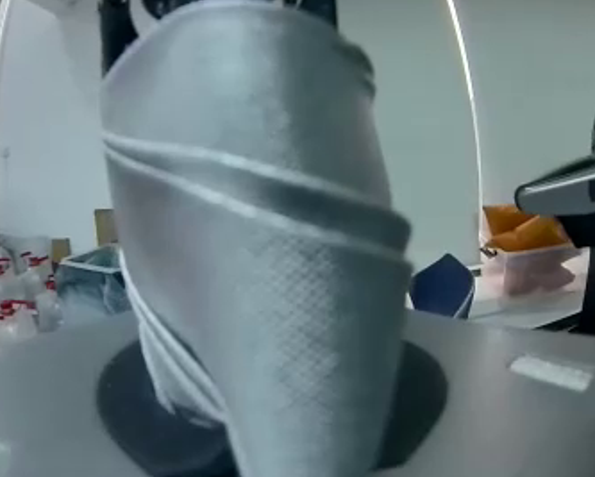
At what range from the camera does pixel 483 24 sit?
1209 mm

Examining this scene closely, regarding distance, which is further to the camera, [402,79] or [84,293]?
[402,79]

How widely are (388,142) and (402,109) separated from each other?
0.215m

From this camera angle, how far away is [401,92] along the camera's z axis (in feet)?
4.571

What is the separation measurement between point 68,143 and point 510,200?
9.980ft

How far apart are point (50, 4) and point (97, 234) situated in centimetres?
192.5

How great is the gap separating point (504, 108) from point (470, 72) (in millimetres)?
318

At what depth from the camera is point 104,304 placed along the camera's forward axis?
107.3 cm

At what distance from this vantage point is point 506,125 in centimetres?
139.0

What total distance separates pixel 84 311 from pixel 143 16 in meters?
1.823

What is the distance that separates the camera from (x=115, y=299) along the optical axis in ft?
3.470

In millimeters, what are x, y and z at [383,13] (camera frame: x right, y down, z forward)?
(586, -1341, 1256)

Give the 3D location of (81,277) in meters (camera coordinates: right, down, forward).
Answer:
(-0.974, 0.245, 1.063)

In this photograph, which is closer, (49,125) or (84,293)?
(84,293)

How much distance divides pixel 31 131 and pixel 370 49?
271.4 cm

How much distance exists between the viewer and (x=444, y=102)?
139.0 centimetres

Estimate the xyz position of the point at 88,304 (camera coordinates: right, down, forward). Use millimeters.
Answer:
(-945, 370, 1090)

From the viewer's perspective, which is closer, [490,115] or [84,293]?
[84,293]

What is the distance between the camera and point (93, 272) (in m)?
1.046

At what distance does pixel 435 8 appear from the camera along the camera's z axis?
3.974 feet

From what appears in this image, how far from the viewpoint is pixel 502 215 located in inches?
53.92
